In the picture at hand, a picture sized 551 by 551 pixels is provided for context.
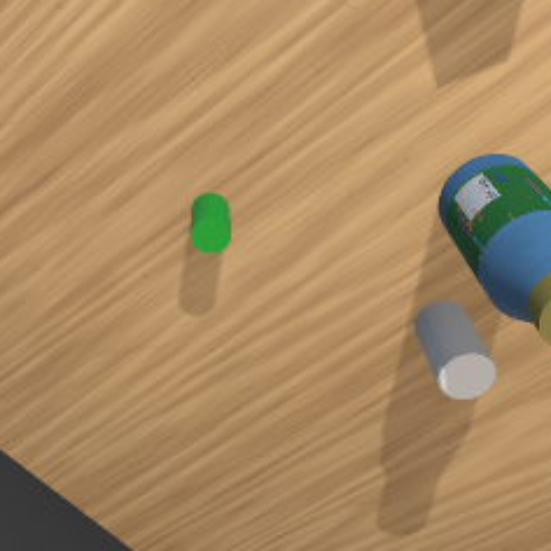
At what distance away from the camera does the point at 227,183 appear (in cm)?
37.1

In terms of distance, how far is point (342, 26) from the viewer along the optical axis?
0.340 meters

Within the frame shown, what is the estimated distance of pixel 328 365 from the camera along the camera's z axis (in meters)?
0.432

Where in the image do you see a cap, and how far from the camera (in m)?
[211, 222], 0.350 m

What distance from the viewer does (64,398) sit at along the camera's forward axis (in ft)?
1.406

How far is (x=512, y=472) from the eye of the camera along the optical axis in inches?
19.14

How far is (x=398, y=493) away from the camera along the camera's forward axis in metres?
0.488

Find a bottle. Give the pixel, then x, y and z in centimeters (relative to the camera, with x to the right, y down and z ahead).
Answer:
[528, 250], at (9.9, -0.9, 30.8)

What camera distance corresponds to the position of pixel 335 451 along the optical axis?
466 mm

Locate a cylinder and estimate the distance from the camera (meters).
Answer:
(454, 351), 0.377 meters
